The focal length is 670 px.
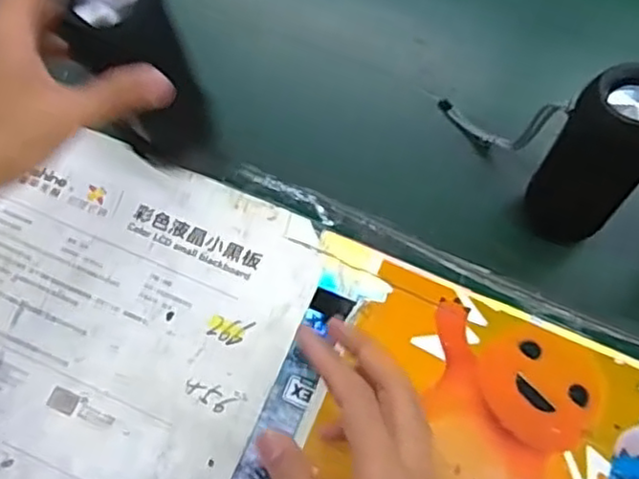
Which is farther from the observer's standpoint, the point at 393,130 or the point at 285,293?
the point at 393,130

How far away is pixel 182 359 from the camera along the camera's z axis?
1.578 ft

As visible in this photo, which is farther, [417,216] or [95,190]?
[417,216]

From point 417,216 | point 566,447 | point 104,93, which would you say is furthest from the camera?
point 417,216

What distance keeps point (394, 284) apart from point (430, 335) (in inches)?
1.83

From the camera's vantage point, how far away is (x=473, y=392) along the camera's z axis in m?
0.491

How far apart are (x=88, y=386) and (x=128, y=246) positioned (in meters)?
0.110

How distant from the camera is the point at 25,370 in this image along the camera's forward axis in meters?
0.466

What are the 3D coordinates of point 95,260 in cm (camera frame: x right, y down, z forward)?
(-17.3, 1.6, 50.8)

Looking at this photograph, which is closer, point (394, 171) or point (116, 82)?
point (116, 82)

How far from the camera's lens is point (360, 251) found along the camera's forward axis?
1.732 ft

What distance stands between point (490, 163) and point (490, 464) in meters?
0.274

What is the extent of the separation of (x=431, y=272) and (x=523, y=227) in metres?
0.106

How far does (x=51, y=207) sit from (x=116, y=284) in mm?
86

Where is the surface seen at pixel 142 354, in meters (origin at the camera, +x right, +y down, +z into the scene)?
(-0.128, 0.083, 0.480)

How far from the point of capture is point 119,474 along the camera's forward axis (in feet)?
1.454

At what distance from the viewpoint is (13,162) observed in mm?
377

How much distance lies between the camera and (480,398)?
490 mm

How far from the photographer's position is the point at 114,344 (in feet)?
1.577

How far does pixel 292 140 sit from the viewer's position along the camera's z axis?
2.276 feet

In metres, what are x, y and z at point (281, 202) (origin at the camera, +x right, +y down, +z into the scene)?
(-0.031, -0.030, 0.539)

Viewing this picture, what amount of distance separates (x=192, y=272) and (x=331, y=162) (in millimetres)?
233

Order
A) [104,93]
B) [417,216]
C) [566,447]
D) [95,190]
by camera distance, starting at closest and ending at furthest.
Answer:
[104,93], [566,447], [95,190], [417,216]
